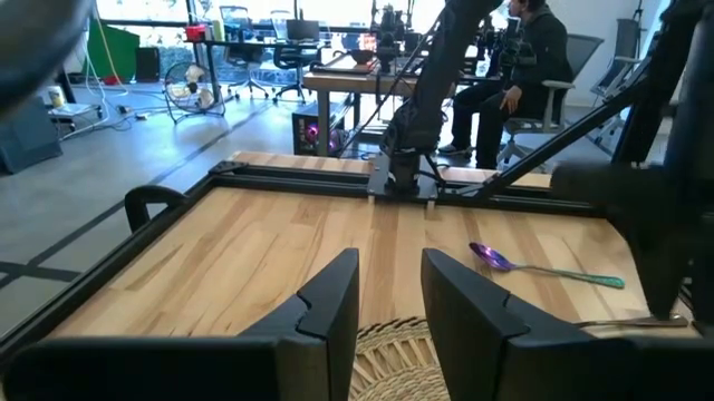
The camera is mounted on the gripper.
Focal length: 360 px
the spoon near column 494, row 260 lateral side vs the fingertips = right
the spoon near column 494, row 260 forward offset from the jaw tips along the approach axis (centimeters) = 34.9
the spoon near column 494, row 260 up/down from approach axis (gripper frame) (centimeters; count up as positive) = -18.9
